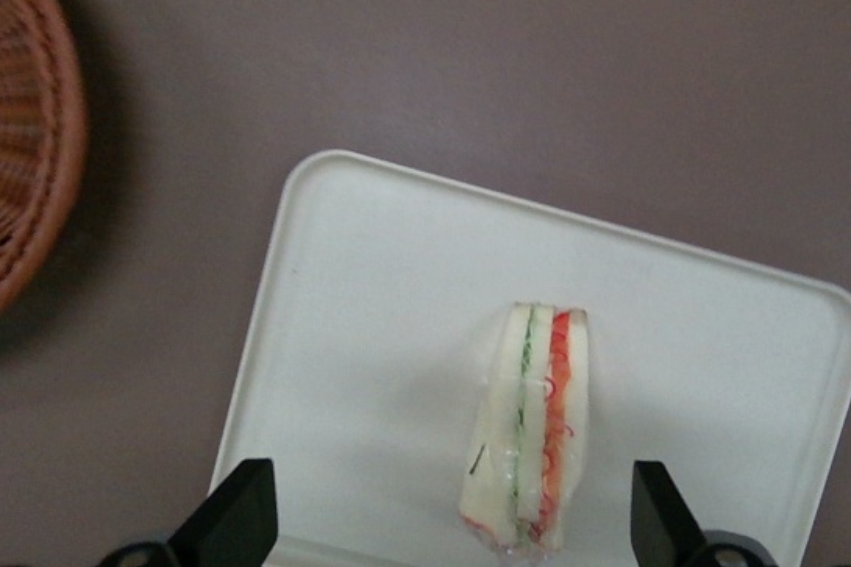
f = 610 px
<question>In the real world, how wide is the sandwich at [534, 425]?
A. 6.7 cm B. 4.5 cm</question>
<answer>A.</answer>
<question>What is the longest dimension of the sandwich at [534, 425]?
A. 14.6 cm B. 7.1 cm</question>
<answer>A.</answer>
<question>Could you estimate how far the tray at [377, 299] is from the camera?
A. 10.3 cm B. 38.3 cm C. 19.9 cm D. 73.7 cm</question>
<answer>B.</answer>
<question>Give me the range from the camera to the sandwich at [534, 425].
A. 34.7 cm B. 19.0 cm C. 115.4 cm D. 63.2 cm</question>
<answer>A.</answer>
